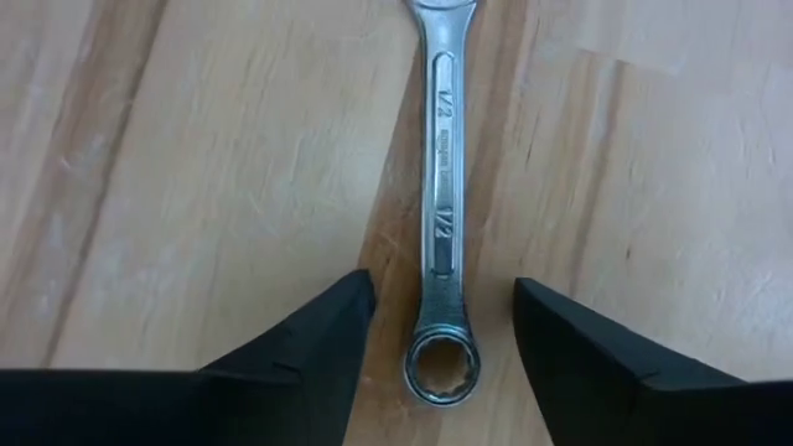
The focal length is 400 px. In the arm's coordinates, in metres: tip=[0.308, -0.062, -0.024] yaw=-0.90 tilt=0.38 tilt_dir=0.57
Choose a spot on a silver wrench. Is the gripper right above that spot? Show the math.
Silver wrench: pixel (444, 187)
Going straight down, the gripper lands at: (437, 296)
Gap right in the picture ~ -0.002 m
Gap up in the picture ~ 0.027 m
Picture right, in the arm's axes = (cos(yaw), sin(yaw)) = (cos(-0.90), sin(-0.90)) = (0.622, -0.783)
Picture up, in the arm's axes = (-sin(yaw), cos(yaw)) = (0.783, 0.622)
Move = gap right * picture right + gap up * picture up = -0.002 * (0.622, -0.783) + 0.027 * (0.783, 0.622) = (0.020, 0.018) m
Target = tip + move = (0.308, -0.062) + (0.020, 0.018) = (0.328, -0.044) m
Length of the move = sqrt(0.020**2 + 0.018**2) = 0.027 m
Lined up (within 0.02 m)? 0.027 >= 0.02, so no
